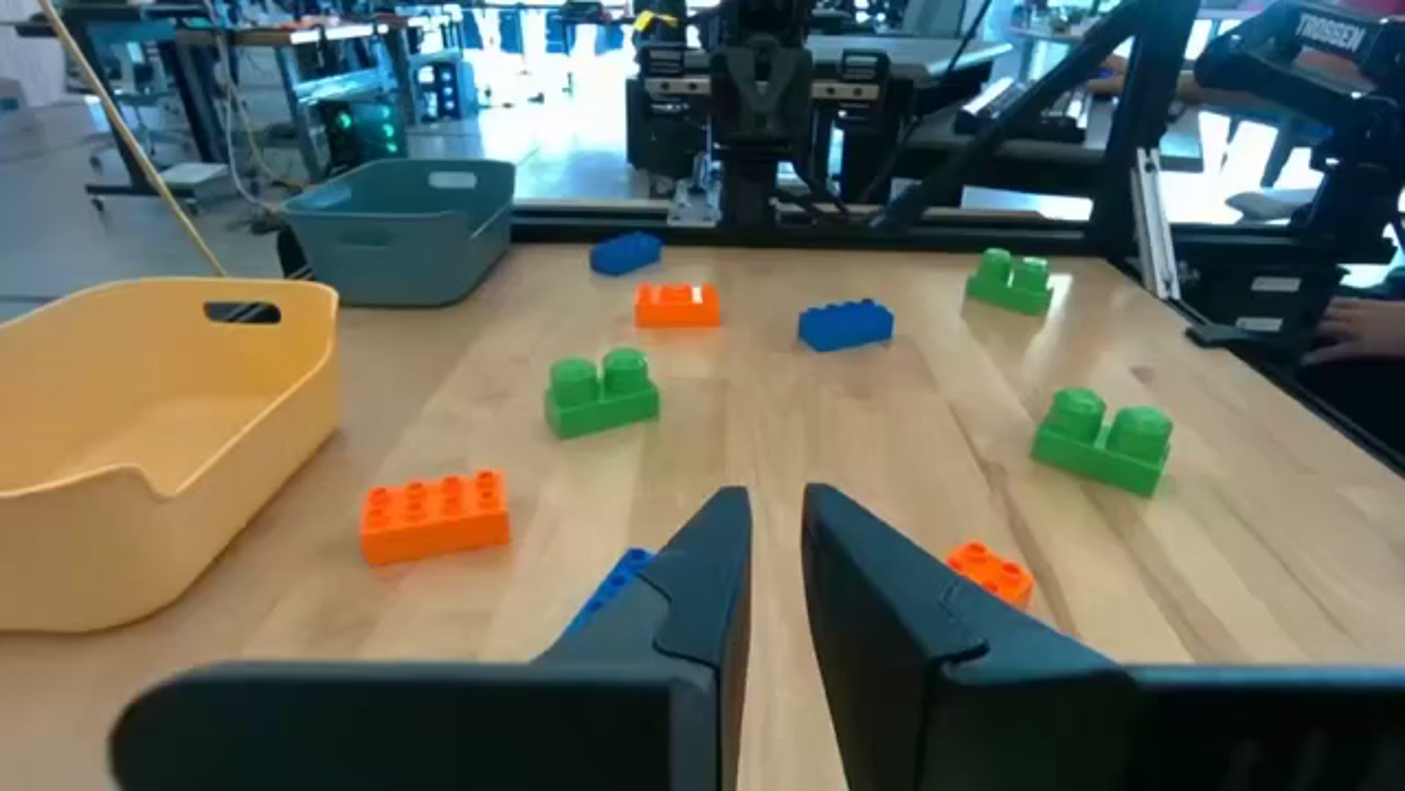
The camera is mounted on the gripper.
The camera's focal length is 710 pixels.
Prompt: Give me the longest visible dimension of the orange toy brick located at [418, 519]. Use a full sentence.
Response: The length of the orange toy brick located at [418, 519] is about 0.062 metres.

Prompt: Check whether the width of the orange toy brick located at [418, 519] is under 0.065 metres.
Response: Yes.

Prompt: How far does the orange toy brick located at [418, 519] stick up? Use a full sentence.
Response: The orange toy brick located at [418, 519] rises 0.018 metres from the work surface.

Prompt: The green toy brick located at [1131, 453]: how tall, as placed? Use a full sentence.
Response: In this pose, the height of the green toy brick located at [1131, 453] is 0.033 metres.

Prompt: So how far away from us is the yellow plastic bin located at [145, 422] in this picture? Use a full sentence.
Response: The yellow plastic bin located at [145, 422] sits 0.404 metres from the camera.

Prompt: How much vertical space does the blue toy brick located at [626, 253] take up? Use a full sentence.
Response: The blue toy brick located at [626, 253] rises 0.028 metres from the work surface.

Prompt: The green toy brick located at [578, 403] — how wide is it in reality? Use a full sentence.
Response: Width-wise, the green toy brick located at [578, 403] comes in at 0.037 metres.

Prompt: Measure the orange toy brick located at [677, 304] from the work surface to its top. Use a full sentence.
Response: In this pose, the height of the orange toy brick located at [677, 304] is 0.023 metres.

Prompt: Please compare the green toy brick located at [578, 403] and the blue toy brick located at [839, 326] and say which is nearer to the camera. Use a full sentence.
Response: Comparing the green toy brick located at [578, 403] with the blue toy brick located at [839, 326], the nearer to the camera is the green toy brick.

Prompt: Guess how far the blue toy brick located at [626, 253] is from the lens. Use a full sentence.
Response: The distance from the camera to the blue toy brick located at [626, 253] is 0.645 metres.

